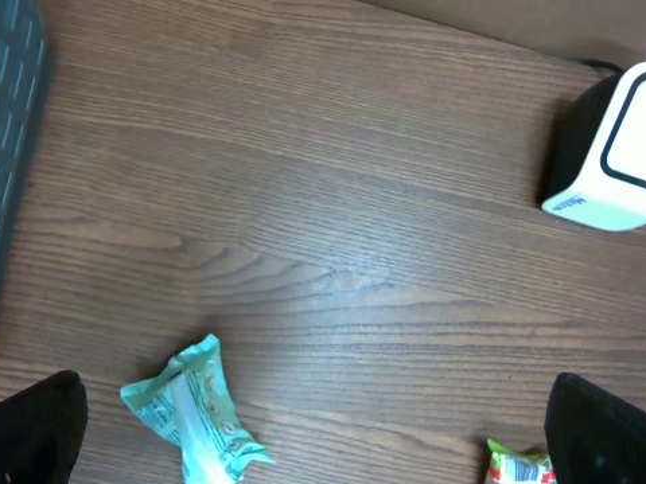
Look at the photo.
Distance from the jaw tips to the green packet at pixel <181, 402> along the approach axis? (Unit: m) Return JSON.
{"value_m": 0.160}

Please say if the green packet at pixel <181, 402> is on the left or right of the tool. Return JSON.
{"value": "left"}

